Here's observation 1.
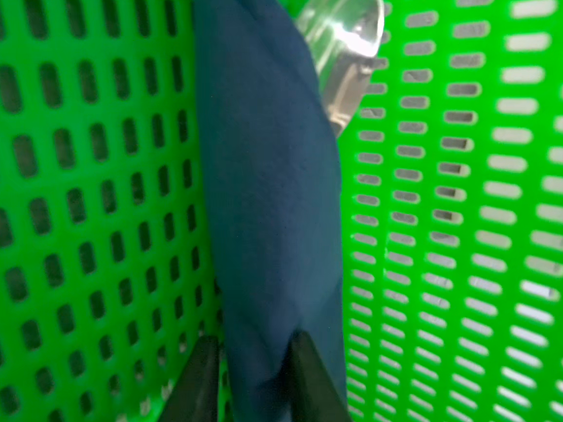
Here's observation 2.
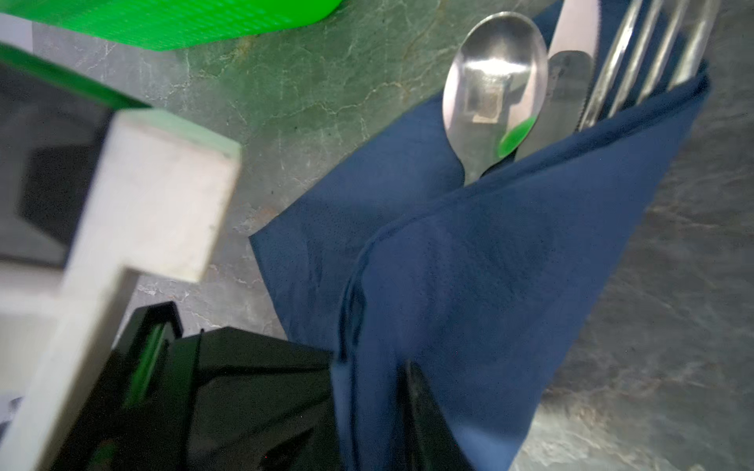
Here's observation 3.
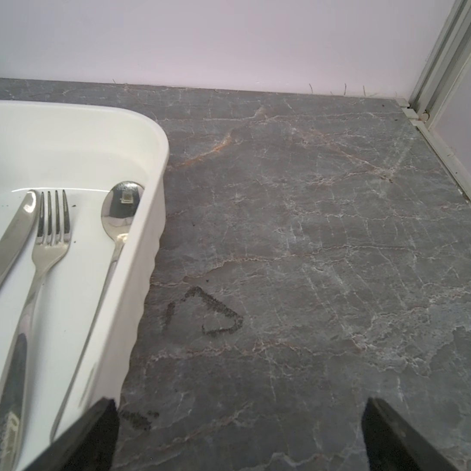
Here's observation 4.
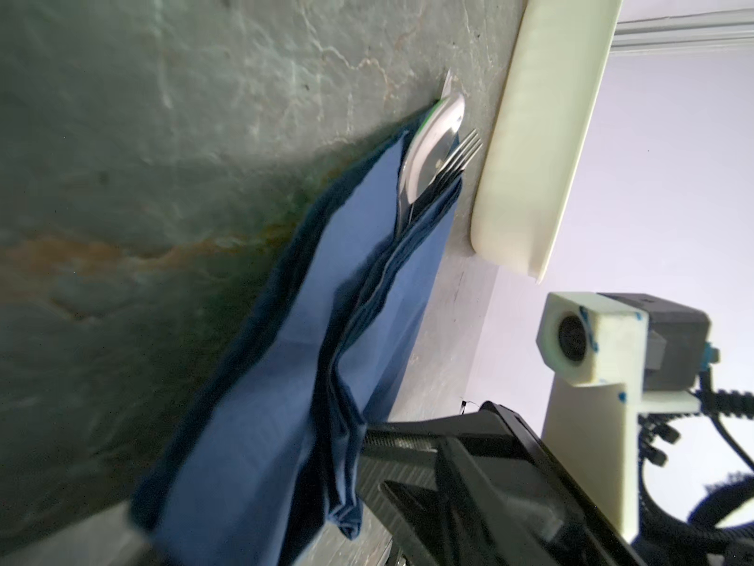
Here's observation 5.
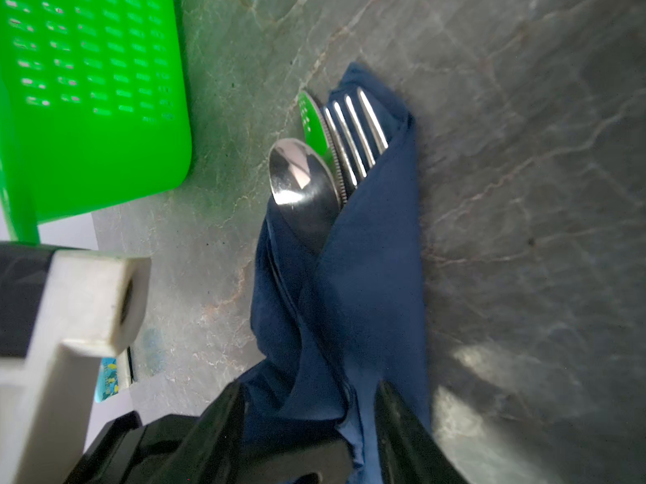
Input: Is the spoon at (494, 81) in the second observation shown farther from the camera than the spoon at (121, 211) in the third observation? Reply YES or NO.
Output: NO
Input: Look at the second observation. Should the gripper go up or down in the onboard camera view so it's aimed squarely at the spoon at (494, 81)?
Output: up
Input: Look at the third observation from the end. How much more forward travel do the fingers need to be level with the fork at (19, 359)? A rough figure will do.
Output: approximately 6 centimeters
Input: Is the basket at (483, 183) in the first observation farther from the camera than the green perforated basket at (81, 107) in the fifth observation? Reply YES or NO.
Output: NO
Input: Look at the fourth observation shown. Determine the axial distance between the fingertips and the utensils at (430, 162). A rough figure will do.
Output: approximately 8 centimeters
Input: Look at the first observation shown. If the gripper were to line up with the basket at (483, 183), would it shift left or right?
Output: right
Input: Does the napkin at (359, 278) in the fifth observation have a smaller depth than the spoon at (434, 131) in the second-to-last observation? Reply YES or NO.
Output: YES
